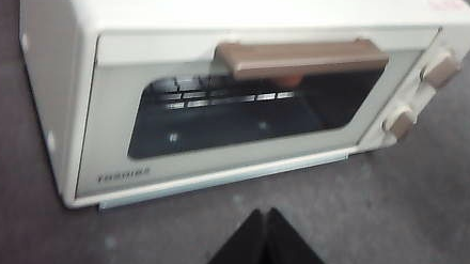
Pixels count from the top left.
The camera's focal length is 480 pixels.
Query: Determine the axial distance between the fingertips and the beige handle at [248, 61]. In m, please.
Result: Roughly 0.19 meters
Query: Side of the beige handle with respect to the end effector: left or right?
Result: Left
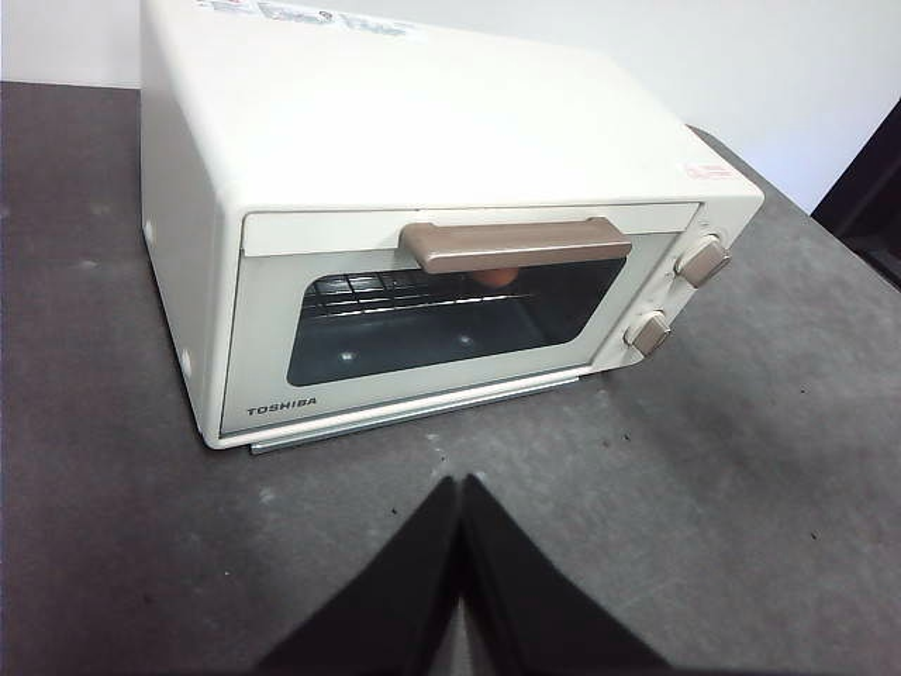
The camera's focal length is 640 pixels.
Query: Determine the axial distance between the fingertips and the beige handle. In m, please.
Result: Roughly 0.22 meters
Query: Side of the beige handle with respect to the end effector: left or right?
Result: Right
